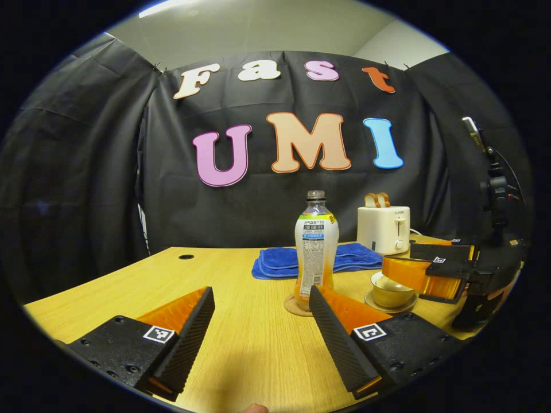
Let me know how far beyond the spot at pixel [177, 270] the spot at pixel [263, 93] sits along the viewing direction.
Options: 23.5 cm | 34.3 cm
34.3 cm
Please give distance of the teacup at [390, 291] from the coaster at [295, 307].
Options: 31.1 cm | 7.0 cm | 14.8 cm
14.8 cm
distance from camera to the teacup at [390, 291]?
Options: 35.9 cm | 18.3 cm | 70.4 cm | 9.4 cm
18.3 cm
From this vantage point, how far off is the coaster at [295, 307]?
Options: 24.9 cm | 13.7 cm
24.9 cm
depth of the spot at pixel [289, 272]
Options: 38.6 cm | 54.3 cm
38.6 cm
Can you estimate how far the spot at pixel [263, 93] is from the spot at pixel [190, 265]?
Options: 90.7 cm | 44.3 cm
90.7 cm
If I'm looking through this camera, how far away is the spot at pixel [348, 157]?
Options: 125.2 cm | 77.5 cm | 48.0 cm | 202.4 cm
77.5 cm
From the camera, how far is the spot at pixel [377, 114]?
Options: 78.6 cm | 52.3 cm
78.6 cm
